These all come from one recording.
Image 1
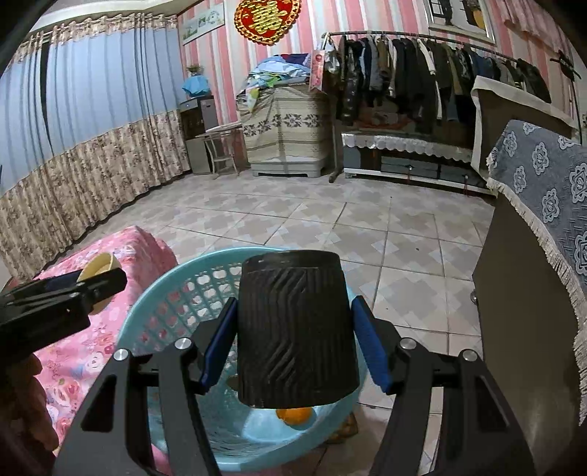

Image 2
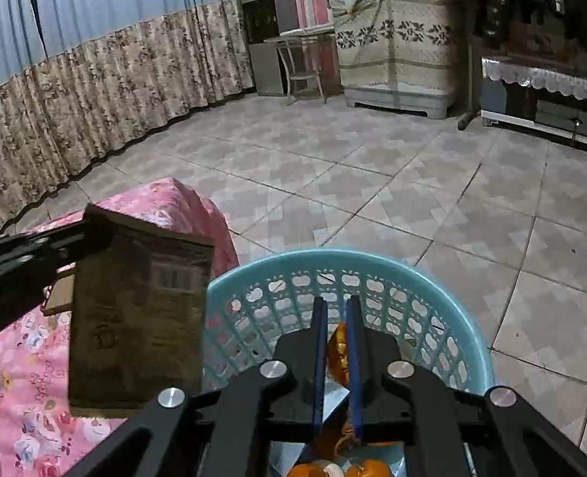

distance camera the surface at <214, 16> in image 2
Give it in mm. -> 2372 mm
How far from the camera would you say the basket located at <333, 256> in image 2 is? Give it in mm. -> 291 mm
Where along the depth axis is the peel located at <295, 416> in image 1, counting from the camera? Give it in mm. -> 255 mm
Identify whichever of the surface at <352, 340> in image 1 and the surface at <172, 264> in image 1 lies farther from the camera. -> The surface at <172, 264> in image 1
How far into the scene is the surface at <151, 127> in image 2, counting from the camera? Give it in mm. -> 2498 mm
